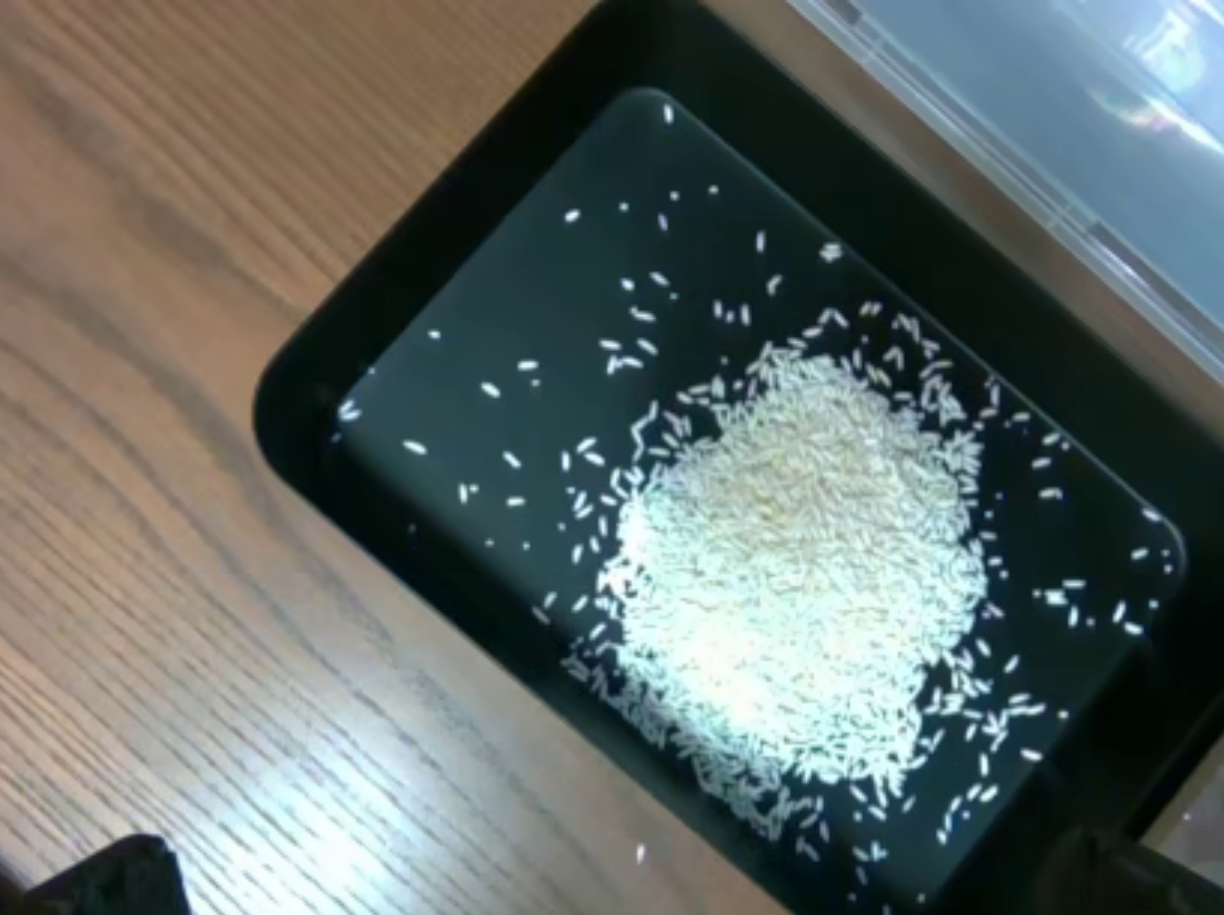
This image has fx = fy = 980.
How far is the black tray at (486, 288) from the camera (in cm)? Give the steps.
Physical size ≈ 28.6 cm
Edges: (434, 188), (1156, 808)
Size in the image = sqrt((1156 - 434)^2 + (808 - 188)^2) = 952 px
Distance = focal length * physical size / size in the image = 980 * 28.6 / 952 = 29.4 cm
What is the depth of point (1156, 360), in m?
0.325
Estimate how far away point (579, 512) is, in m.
0.312
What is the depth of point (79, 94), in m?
0.317
